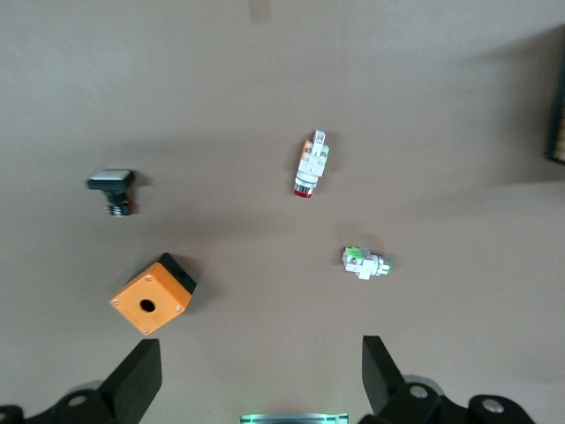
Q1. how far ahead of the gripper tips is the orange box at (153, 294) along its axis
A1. approx. 28.5 cm

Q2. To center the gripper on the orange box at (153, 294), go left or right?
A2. left

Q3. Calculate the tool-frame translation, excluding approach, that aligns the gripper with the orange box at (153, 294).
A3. 16.6 cm left and 6.8 cm down

